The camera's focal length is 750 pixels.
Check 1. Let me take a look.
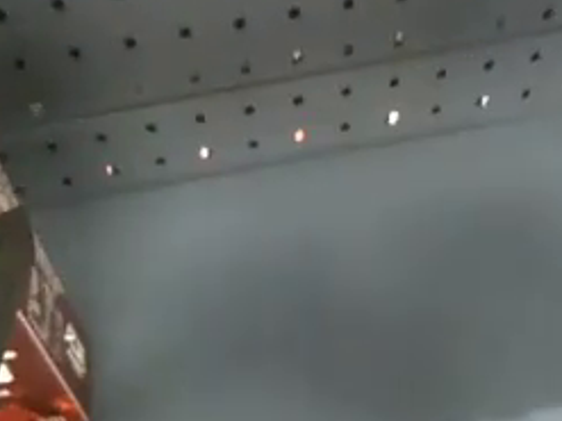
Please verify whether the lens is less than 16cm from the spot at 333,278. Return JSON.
{"result": false}
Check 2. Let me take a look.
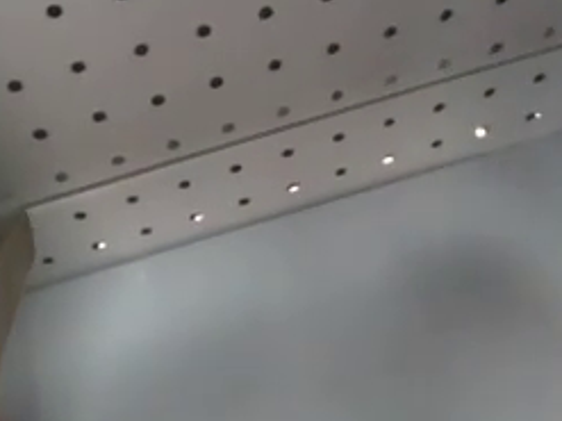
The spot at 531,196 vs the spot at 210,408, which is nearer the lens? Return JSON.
{"result": "spot at 210,408"}
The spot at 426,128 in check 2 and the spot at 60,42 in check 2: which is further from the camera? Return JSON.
{"result": "spot at 426,128 in check 2"}
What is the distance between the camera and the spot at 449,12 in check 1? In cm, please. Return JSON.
{"result_cm": 35.9}
